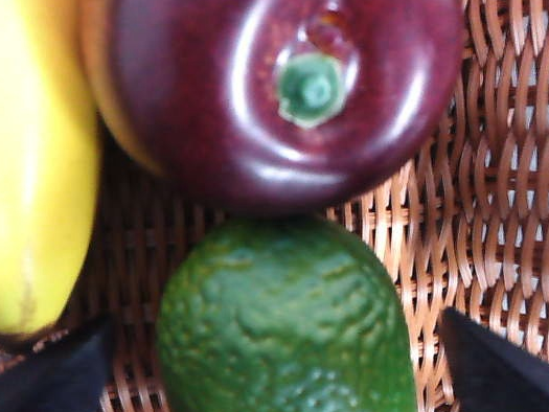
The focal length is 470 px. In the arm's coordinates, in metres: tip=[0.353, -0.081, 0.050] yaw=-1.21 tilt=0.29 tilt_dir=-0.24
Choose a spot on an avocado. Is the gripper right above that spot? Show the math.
Avocado: at (289, 344)
Spot straight below the gripper: (283, 322)
Error right in the image: about -0.005 m
Error up in the image: about 0.009 m, ignoring height (the point only appears below the landing spot because of the viewpoint)
Image right, in the arm's axes = (cos(yaw), sin(yaw)) = (cos(-1.21), sin(-1.21)) = (0.353, -0.936)
Image up, in the arm's axes = (-sin(yaw), cos(yaw)) = (0.936, 0.353)
Move = error right * image right + error up * image up = -0.005 * (0.353, -0.936) + 0.009 * (0.936, 0.353) = (0.007, 0.008) m
Target = tip + move = (0.353, -0.081) + (0.007, 0.008) = (0.360, -0.073) m
Length of the move = sqrt(0.007^2 + 0.008^2) = 0.011 m
Lined up (within 0.02 m)? 0.011 < 0.02, so yes
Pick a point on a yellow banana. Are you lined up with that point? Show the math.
Yellow banana: at (12, 135)
Spot straight below the gripper: (283, 322)
Error right in the image: about -0.055 m
Error up in the image: about 0.047 m
Image right, in the arm's axes = (cos(yaw), sin(yaw)) = (cos(-1.21), sin(-1.21)) = (0.353, -0.936)
Image up, in the arm's axes = (-sin(yaw), cos(yaw)) = (0.936, 0.353)
Move = error right * image right + error up * image up = -0.055 * (0.353, -0.936) + 0.047 * (0.936, 0.353) = (0.025, 0.068) m
Target = tip + move = (0.353, -0.081) + (0.025, 0.068) = (0.378, -0.013) m
Length of the move = sqrt(0.025^2 + 0.068^2) = 0.072 m
Lined up (within 0.02 m)? 0.072 >= 0.02, so no
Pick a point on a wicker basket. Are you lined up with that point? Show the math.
Wicker basket: at (523, 166)
Spot straight below the gripper: (283, 322)
Error right in the image: about 0.067 m
Error up in the image: about 0.040 m
Image right, in the arm's axes = (cos(yaw), sin(yaw)) = (cos(-1.21), sin(-1.21)) = (0.353, -0.936)
Image up, in the arm's axes = (-sin(yaw), cos(yaw)) = (0.936, 0.353)
Move = error right * image right + error up * image up = 0.067 * (0.353, -0.936) + 0.040 * (0.936, 0.353) = (0.061, -0.049) m
Target = tip + move = (0.353, -0.081) + (0.061, -0.049) = (0.414, -0.130) m
Length of the move = sqrt(0.061^2 + (-0.049)^2) = 0.078 m
Lined up (within 0.02 m)? 0.078 >= 0.02, so no
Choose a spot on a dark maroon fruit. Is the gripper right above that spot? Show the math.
Dark maroon fruit: at (282, 73)
Spot straight below the gripper: (283, 322)
Error right in the image: about -0.006 m
Error up in the image: about 0.057 m
Image right, in the arm's axes = (cos(yaw), sin(yaw)) = (cos(-1.21), sin(-1.21)) = (0.353, -0.936)
Image up, in the arm's axes = (-sin(yaw), cos(yaw)) = (0.936, 0.353)
Move = error right * image right + error up * image up = -0.006 * (0.353, -0.936) + 0.057 * (0.936, 0.353) = (0.051, 0.026) m
Target = tip + move = (0.353, -0.081) + (0.051, 0.026) = (0.404, -0.055) m
Length of the move = sqrt(0.051^2 + 0.026^2) = 0.057 m
Lined up (within 0.02 m)? 0.057 >= 0.02, so no
